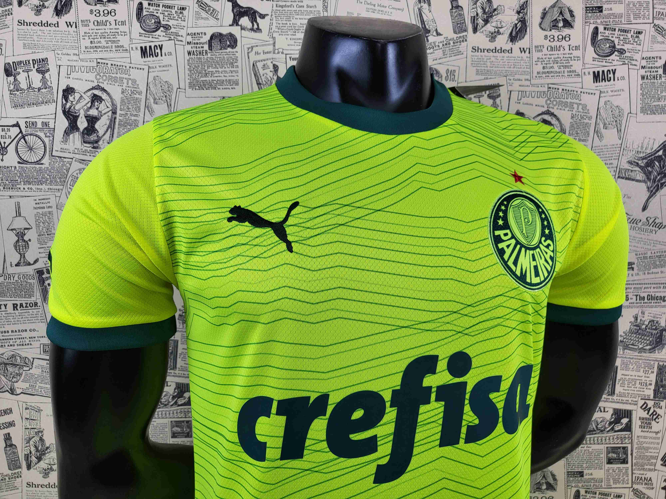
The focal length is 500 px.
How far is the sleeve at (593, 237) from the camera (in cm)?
56.1
